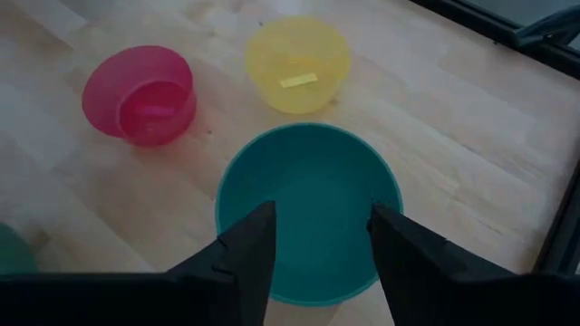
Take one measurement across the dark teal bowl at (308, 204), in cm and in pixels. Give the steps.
Actual span ~ 15.3 cm
Edge pixels: (253, 140), (373, 283)
Apparent span = sqrt((373 - 253)**2 + (283 - 140)**2) = 187 px
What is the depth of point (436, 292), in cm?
6.2
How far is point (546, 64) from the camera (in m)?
0.39
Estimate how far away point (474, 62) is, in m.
0.39
